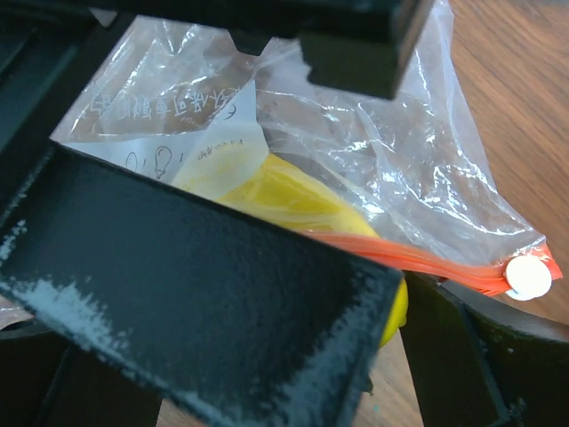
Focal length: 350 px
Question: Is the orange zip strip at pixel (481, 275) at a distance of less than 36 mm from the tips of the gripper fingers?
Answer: No

